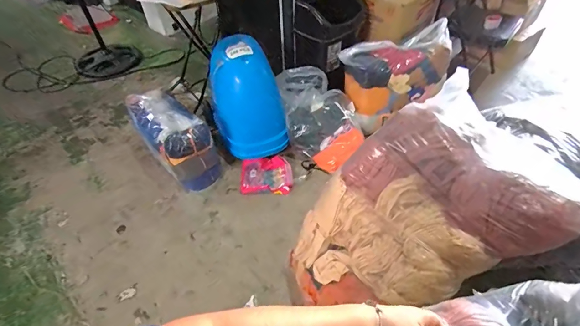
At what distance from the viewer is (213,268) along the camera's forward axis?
4.929 ft

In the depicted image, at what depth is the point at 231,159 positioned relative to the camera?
1.88 m

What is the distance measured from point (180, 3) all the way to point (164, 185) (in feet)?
3.14

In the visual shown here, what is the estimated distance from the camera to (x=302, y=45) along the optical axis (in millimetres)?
1992

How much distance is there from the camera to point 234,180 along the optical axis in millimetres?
1845

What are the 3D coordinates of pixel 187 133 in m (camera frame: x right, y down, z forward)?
(-0.496, -0.144, 1.581)

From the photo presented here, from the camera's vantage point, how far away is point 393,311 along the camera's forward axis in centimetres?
41.1

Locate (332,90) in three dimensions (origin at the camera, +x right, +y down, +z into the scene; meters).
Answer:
(0.241, -0.409, 1.852)

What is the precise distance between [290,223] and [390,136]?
29.32 inches

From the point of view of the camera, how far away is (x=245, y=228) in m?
1.61

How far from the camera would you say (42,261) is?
5.319ft

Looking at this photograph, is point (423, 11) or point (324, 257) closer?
point (324, 257)

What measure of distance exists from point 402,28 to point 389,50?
1.097ft

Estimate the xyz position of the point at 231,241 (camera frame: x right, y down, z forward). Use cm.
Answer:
(-27.7, 37.5, 156.3)

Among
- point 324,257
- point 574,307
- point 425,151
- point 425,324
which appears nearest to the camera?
point 425,324

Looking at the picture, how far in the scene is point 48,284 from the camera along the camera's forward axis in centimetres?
152.3

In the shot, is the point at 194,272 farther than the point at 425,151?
Yes

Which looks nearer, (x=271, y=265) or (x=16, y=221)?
(x=271, y=265)

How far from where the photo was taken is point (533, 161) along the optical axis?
902 mm

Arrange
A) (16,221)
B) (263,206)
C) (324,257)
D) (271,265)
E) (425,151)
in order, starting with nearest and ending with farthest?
(425,151) < (324,257) < (271,265) < (263,206) < (16,221)

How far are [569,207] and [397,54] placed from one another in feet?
4.07

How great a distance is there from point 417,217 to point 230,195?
3.565 ft

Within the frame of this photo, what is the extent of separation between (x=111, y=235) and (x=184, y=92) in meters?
1.20
